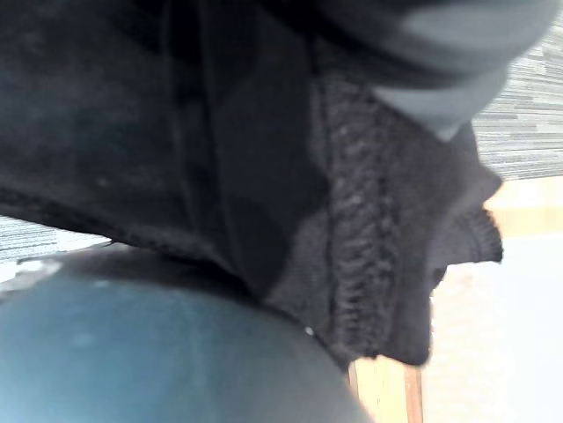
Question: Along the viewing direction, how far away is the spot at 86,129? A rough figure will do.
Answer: approx. 7 cm

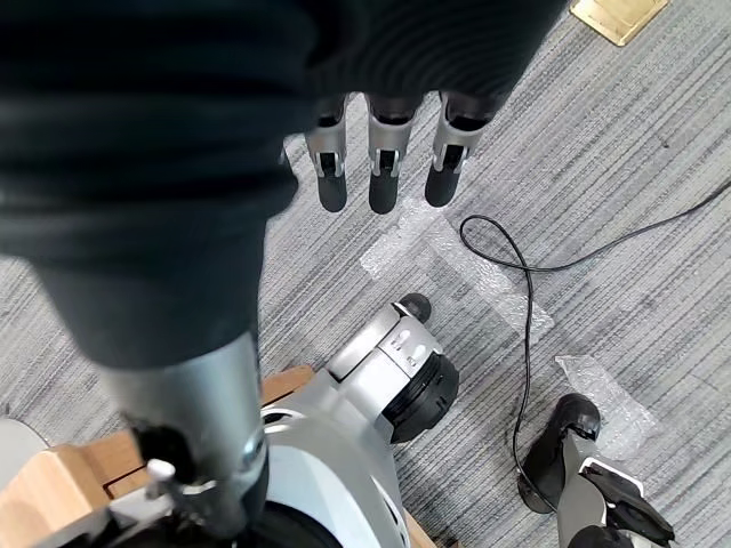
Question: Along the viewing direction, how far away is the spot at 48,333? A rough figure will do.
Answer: approx. 84 cm

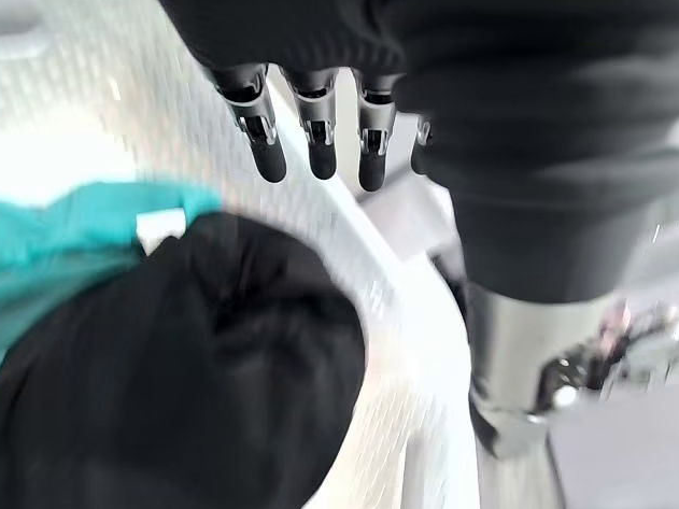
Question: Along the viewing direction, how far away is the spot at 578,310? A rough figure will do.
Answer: approx. 8 cm

